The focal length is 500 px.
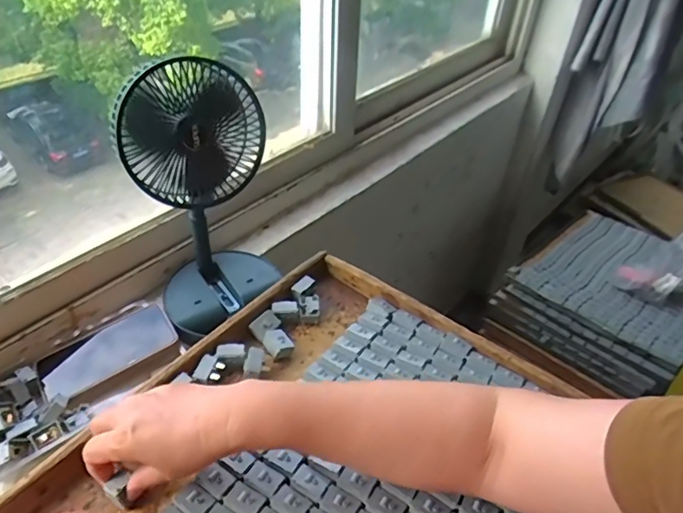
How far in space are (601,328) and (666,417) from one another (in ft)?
3.140

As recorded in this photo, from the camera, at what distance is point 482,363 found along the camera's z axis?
54.0cm

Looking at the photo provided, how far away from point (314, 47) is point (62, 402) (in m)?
0.621

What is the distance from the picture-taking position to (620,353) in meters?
1.141

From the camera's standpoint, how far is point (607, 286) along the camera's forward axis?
4.000 feet

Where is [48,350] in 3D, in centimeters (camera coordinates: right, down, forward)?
(-36.0, 11.6, 61.8)

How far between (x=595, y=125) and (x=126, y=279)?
144.4 centimetres

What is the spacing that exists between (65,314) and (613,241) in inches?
63.21

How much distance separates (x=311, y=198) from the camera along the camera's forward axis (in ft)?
2.920

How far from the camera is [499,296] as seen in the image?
130.9 cm

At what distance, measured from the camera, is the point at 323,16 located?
2.490 feet

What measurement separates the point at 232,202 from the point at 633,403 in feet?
2.030

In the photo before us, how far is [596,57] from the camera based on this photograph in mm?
1108

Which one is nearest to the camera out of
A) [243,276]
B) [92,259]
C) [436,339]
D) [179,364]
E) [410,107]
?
[179,364]

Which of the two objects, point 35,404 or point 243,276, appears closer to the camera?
point 35,404

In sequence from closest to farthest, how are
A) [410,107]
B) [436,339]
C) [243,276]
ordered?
1. [436,339]
2. [243,276]
3. [410,107]

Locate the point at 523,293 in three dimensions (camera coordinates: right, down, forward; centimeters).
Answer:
(45.6, 9.2, 125.8)

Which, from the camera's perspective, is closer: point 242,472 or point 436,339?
point 242,472

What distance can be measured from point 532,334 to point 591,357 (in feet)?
0.480

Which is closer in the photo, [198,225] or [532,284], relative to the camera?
[198,225]

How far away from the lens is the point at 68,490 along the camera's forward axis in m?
0.428

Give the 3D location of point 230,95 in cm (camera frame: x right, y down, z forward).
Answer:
(-12.3, -17.7, 55.2)

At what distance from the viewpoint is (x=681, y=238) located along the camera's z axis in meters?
1.299
